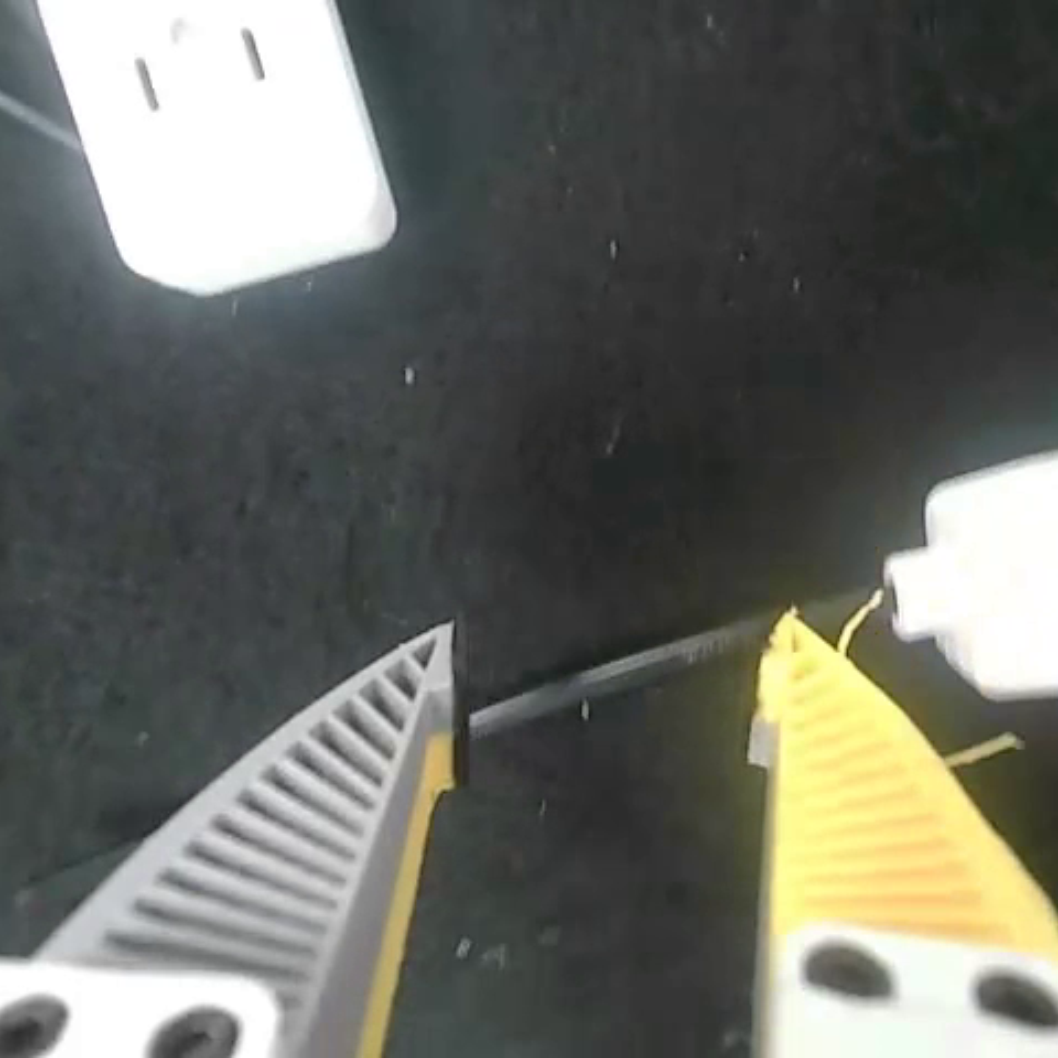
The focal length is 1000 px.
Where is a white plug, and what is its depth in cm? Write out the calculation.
Location: (223, 122)
Opposite edges: (89, 159), (358, 82)
Size in the image = √((358 − 89)² + (159 − 82)²) = 280 px
Real size ≈ 3.1 cm
Distance = focal length × real size / size in the image = 1000 × 3.1 / 280 = 11.1 cm
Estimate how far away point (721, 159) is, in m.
0.136
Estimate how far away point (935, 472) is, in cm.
14.9
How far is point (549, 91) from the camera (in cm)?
13.3
